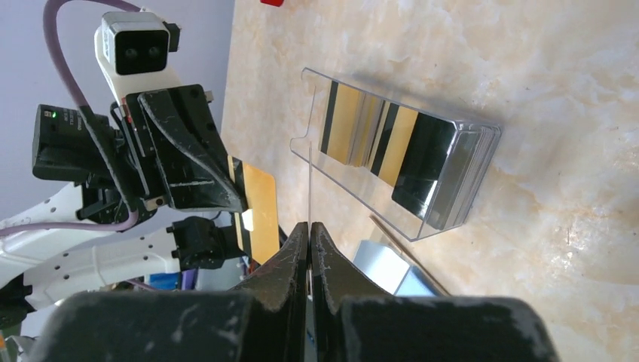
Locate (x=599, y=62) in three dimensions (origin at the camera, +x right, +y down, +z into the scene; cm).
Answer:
(17.0, -7.3, 19.6)

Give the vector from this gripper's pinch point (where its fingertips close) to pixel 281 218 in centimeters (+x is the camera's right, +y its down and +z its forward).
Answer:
(-6.0, 3.8, 40.0)

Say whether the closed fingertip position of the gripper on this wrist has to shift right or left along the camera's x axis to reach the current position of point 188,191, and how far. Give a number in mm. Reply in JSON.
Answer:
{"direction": "left", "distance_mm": 108}

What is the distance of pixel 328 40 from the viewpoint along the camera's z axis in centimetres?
40.6

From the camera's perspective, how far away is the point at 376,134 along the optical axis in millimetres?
345

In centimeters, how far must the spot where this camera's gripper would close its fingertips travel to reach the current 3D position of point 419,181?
15.4

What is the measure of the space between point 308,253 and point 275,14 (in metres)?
0.50

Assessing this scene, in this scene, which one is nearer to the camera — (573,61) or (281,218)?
(573,61)

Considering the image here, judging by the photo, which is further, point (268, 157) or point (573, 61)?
point (268, 157)

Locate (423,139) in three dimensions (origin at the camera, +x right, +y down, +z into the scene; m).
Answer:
(0.085, -0.036, 0.268)

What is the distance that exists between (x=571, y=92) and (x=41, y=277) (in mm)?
620

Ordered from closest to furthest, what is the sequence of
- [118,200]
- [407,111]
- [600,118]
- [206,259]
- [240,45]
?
[600,118] < [407,111] < [118,200] < [206,259] < [240,45]

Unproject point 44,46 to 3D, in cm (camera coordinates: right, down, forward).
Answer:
(-48.6, -24.1, 56.8)

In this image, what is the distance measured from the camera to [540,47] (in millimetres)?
220

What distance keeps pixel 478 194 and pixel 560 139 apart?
0.07m

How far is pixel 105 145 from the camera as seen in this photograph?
0.29 metres

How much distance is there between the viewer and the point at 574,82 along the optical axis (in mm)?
206

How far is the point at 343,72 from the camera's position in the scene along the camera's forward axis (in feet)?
1.27

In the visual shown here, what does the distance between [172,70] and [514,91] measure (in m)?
0.28

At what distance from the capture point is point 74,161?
0.30 metres

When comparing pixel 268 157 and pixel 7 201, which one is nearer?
pixel 268 157

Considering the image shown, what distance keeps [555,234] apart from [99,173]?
1.294 feet

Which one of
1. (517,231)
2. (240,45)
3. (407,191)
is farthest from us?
(240,45)

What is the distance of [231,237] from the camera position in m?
0.58

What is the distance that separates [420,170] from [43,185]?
77.7 centimetres

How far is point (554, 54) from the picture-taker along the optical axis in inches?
8.41

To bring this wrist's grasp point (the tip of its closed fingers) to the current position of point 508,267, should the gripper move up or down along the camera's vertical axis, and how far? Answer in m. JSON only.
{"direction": "down", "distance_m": 0.045}
